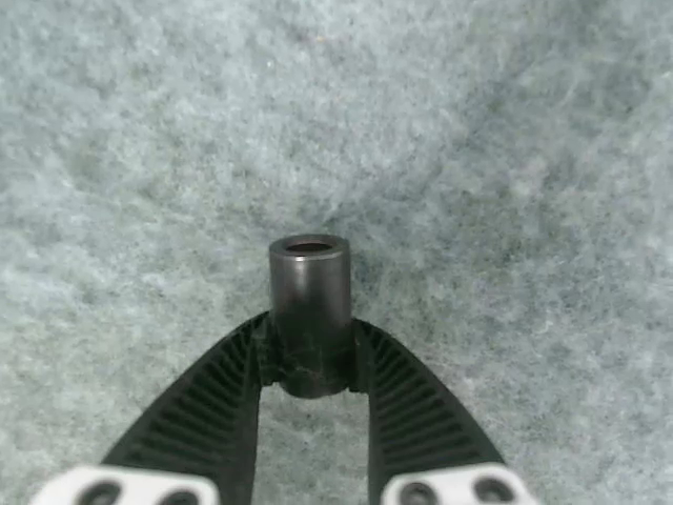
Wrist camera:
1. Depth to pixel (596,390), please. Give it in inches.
about 5.4 in
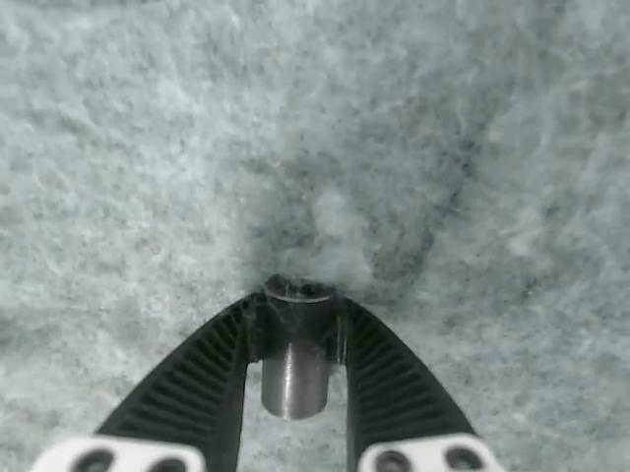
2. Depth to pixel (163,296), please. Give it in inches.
about 4.7 in
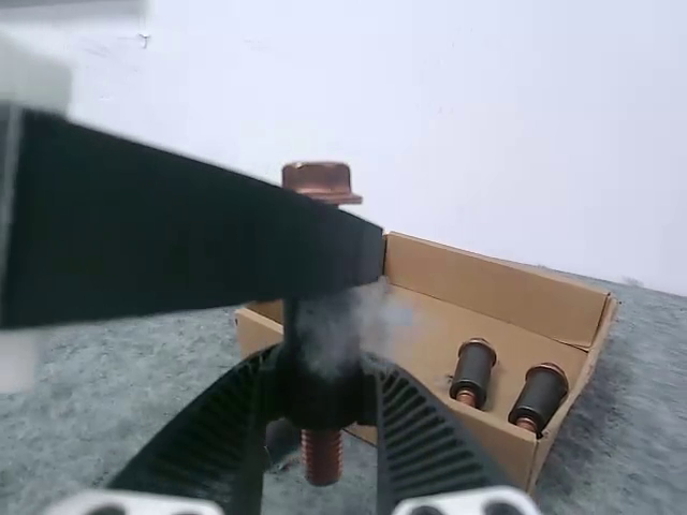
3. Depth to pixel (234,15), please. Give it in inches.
about 19.2 in
